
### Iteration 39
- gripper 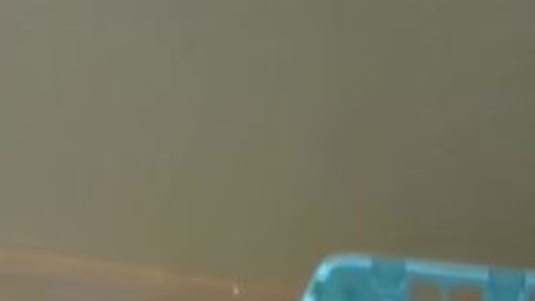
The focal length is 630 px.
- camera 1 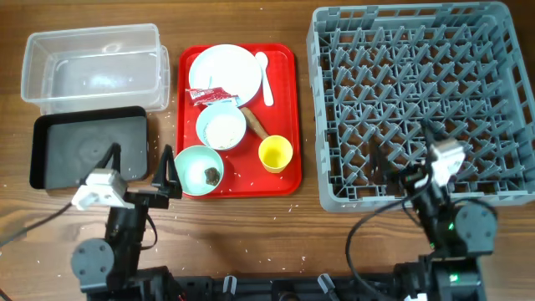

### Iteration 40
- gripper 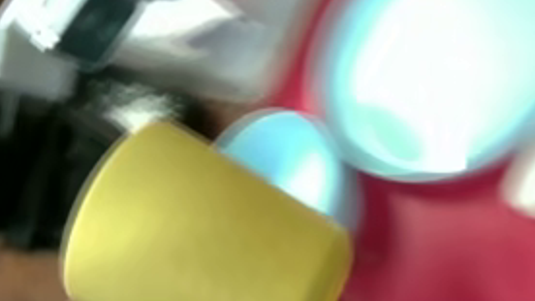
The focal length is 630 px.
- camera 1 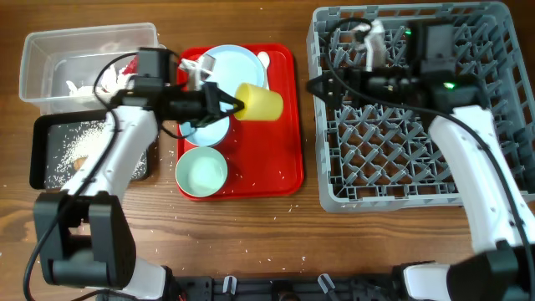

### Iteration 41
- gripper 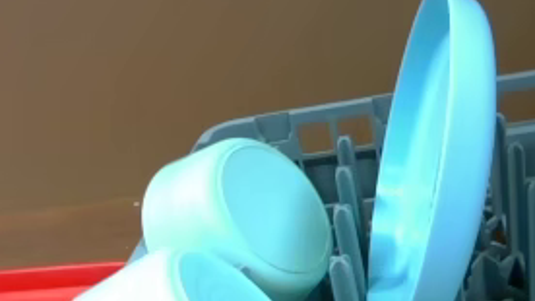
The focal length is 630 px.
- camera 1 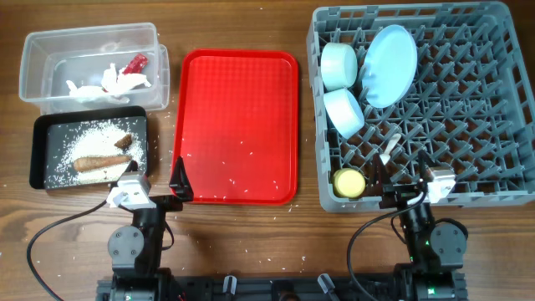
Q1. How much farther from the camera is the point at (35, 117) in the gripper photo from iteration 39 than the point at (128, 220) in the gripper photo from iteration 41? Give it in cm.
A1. 10.0

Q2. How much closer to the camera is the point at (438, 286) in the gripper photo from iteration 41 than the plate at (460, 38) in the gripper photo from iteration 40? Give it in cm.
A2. 17.8

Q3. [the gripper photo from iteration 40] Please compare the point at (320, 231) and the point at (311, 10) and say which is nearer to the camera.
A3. point at (320, 231)

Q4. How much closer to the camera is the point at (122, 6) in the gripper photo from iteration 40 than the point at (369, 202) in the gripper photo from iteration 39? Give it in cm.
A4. 33.2

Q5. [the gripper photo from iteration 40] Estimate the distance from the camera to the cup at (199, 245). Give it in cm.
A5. 20.9

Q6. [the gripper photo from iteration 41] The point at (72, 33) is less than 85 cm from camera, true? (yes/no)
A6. yes

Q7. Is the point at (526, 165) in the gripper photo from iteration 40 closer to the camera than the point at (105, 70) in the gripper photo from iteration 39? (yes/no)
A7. yes

